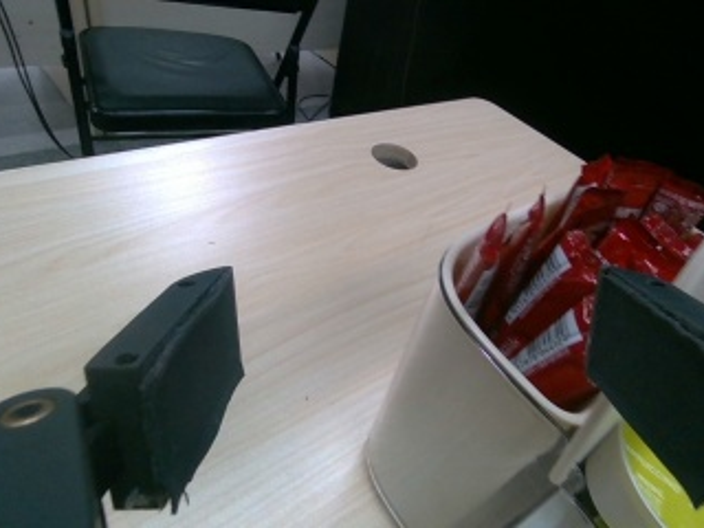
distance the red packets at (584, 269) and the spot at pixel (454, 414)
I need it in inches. 2.7 inches or so.
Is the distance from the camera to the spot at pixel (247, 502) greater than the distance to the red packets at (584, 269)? Yes.
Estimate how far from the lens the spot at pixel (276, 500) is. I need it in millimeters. It's 230 millimeters away.
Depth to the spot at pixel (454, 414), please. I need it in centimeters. 16.8 centimeters or so.
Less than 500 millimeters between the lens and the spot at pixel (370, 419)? Yes.
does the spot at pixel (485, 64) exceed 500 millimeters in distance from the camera Yes.
